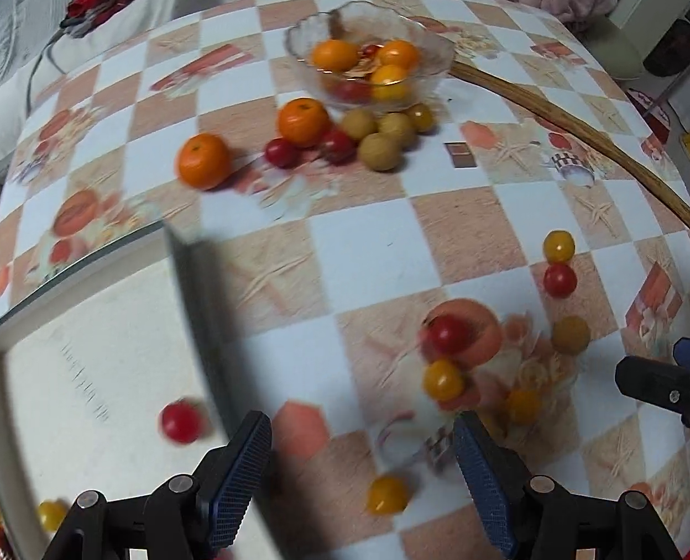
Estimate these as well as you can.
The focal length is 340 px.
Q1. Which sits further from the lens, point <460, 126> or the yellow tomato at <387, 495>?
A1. I think point <460, 126>.

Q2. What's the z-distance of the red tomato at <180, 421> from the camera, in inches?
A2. Its depth is about 5.6 inches.

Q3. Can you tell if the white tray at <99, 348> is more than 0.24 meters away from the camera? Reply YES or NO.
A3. NO

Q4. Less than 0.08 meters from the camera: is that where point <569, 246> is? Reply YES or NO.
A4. NO

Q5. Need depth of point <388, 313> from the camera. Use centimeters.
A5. Somewhere near 18.8 centimeters.

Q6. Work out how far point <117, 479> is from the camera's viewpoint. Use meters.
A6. It's roughly 0.143 meters from the lens.

